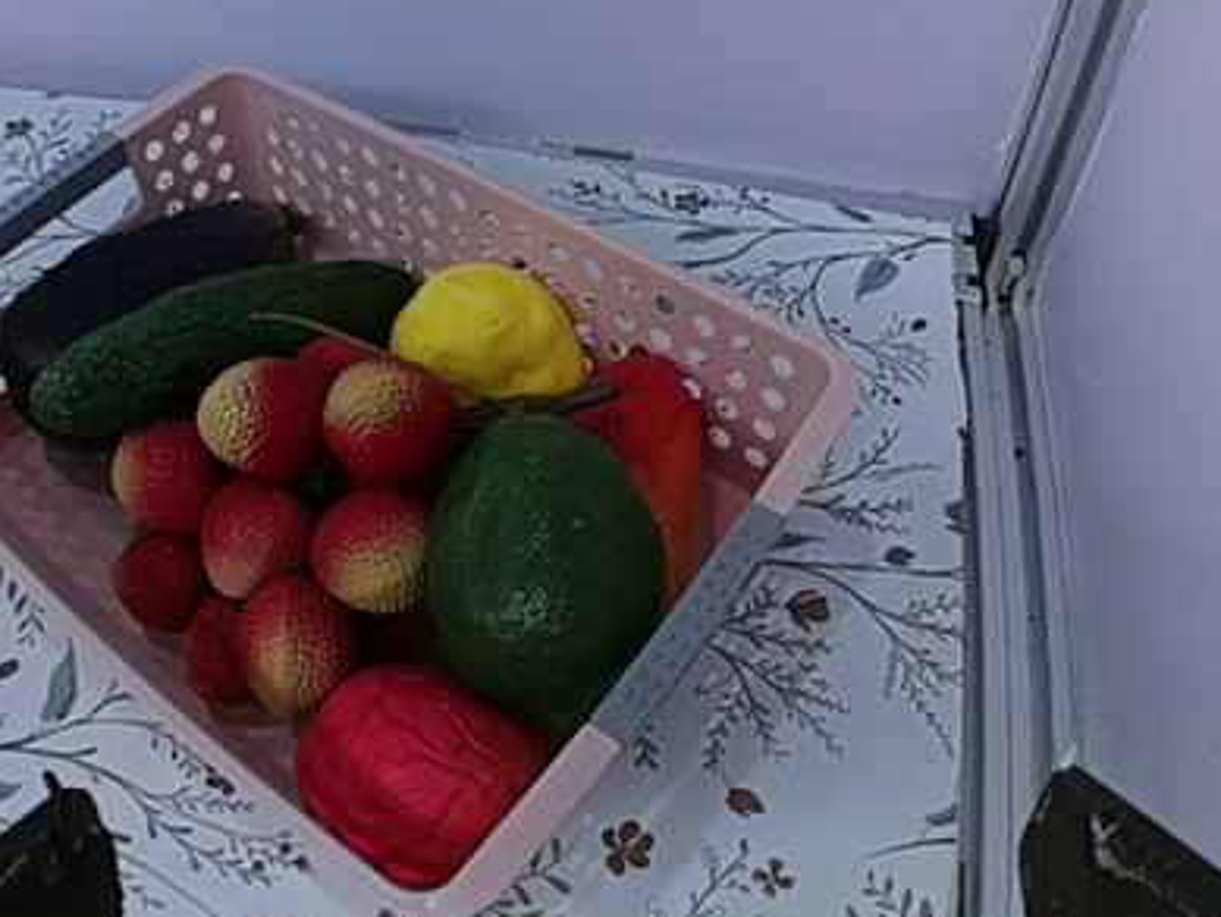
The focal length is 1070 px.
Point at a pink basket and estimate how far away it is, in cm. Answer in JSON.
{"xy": [230, 136], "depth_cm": 44.1}
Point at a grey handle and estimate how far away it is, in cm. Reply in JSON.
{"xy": [98, 161], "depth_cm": 39.0}
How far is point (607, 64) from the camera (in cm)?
51.0
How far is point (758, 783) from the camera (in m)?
0.309
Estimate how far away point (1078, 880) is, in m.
0.080
